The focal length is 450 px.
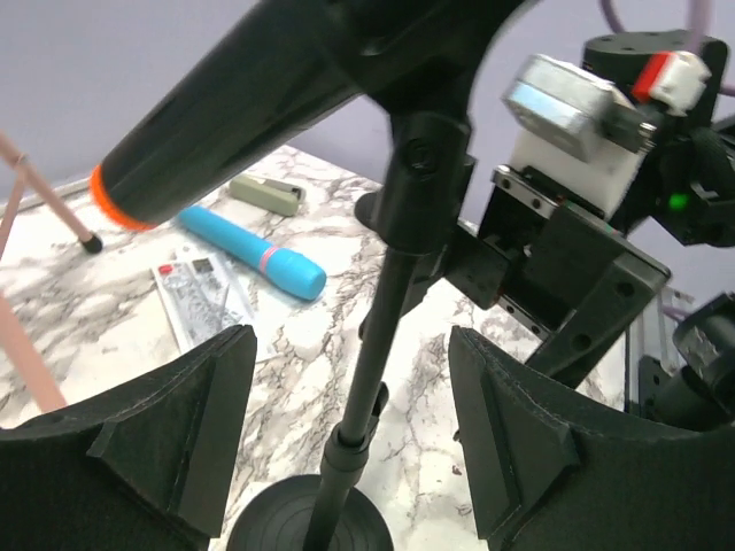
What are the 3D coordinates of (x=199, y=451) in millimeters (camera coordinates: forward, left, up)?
(101, 39, -39)

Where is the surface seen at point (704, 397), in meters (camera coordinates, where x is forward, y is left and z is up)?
(0.415, -0.311, -0.109)

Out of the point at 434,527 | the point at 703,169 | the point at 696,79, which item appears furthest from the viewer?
the point at 434,527

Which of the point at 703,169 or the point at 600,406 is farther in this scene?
the point at 703,169

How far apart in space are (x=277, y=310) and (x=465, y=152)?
39.3cm

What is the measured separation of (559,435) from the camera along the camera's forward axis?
0.064m

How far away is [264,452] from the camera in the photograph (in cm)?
35.6

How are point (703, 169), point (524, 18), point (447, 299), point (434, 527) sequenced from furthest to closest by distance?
point (524, 18) > point (447, 299) > point (434, 527) > point (703, 169)

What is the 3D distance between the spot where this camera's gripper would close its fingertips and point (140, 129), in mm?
103

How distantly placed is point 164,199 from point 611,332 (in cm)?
19.8

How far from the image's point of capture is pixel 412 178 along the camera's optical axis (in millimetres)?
125

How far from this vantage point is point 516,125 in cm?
68.4

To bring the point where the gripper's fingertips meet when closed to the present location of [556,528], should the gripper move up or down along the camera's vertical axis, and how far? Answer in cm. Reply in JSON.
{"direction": "down", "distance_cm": 2.0}

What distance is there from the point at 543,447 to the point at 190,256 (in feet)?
1.685

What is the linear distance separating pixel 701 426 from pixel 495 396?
1.468 ft

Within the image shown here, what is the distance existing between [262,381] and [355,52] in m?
0.350

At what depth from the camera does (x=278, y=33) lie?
0.370ft

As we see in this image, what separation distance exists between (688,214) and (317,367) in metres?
0.321

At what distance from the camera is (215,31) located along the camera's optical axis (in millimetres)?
714

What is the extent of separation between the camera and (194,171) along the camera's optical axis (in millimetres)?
152

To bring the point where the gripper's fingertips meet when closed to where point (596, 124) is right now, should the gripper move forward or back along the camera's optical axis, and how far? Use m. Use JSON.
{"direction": "forward", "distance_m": 0.036}

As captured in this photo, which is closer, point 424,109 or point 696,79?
point 424,109

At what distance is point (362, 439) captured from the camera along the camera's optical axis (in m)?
0.211

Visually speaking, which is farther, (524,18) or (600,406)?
(524,18)

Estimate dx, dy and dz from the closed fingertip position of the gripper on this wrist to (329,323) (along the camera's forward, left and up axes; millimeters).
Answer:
(340, 39, -27)

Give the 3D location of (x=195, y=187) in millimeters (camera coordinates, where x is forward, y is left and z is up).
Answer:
(160, 63, 33)

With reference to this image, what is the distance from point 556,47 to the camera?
0.613 meters
